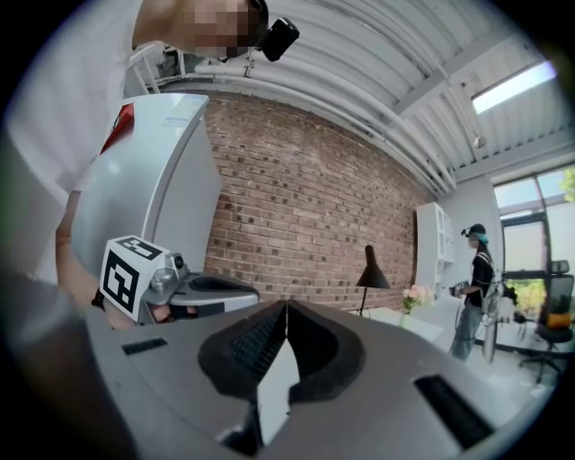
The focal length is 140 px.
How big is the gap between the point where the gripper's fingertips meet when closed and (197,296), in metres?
0.10

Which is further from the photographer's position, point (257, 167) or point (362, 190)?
point (362, 190)

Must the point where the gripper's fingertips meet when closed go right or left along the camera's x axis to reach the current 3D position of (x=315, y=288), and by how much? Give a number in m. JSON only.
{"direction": "right", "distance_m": 0.200}

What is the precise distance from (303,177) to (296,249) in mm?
542

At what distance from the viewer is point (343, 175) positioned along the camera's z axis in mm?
1126

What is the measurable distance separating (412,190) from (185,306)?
2.44 m

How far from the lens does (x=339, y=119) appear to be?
4.170 feet

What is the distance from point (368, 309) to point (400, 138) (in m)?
1.91

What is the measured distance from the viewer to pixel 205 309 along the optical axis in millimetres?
124

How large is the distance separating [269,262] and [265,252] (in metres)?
0.07

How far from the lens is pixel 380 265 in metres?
1.12

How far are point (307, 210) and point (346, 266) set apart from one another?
1.762 ft

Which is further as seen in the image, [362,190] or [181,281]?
[362,190]

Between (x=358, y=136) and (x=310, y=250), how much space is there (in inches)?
57.93

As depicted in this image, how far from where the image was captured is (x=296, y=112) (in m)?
1.10

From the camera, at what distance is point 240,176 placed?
2.842 ft

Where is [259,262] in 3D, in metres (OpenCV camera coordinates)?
(-0.186, 0.219, 0.829)

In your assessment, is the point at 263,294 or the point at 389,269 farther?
the point at 389,269

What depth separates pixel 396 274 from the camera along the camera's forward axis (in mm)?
1185

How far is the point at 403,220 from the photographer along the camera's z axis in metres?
1.33

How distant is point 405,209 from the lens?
1.38 meters

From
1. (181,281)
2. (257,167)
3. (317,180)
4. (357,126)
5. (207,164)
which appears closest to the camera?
(181,281)

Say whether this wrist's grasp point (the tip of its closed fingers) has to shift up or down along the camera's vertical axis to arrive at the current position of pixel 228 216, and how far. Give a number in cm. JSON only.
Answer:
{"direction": "up", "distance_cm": 12.3}

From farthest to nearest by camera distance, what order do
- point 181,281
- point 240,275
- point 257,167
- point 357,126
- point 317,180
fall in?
point 357,126 → point 317,180 → point 257,167 → point 240,275 → point 181,281

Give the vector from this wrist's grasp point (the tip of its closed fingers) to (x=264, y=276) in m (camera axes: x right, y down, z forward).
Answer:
(-0.146, 0.253, 0.720)

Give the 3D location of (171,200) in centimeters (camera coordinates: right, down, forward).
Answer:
(-29.9, -6.9, 27.8)

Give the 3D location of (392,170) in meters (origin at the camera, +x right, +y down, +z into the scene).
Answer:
(1.328, -0.744, 1.420)
